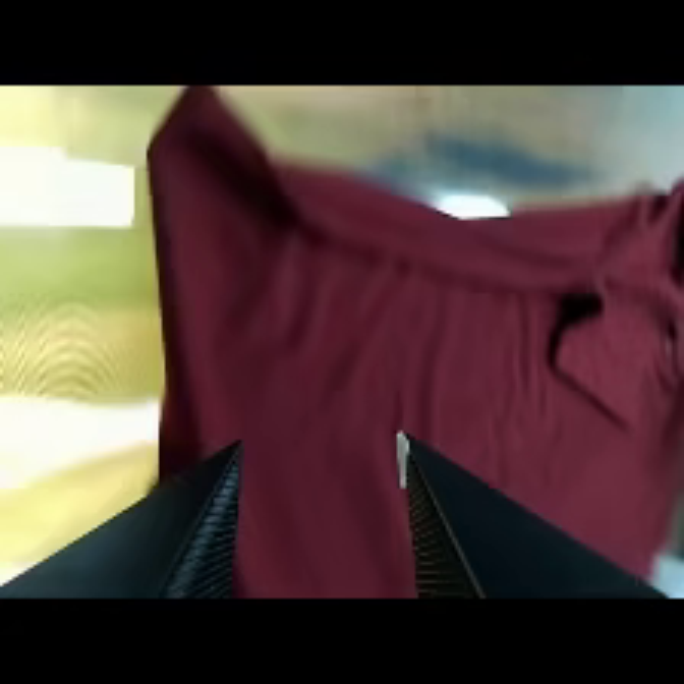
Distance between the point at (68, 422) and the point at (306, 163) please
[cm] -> 18 cm
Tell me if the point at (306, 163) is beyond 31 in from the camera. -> nope
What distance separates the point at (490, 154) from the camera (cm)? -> 51 cm
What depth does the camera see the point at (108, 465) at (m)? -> 0.33 m
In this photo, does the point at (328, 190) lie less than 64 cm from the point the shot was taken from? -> yep
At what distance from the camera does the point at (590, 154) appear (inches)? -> 24 in
